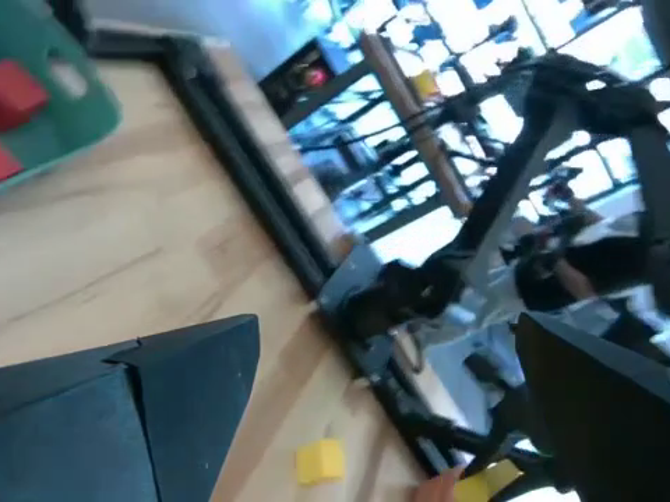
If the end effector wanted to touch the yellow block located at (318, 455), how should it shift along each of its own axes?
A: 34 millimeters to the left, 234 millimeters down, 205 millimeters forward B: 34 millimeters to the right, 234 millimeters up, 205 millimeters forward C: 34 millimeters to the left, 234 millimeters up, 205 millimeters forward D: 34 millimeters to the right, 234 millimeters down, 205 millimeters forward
A
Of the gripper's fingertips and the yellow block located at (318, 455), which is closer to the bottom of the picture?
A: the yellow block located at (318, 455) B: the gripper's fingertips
A
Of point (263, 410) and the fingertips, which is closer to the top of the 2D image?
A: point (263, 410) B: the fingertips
B
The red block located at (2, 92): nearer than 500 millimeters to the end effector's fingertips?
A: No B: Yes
B
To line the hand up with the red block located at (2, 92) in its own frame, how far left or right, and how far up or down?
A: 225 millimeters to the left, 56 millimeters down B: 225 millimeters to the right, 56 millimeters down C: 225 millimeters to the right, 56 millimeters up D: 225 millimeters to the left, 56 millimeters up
D
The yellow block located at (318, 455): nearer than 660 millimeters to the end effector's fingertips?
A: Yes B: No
A
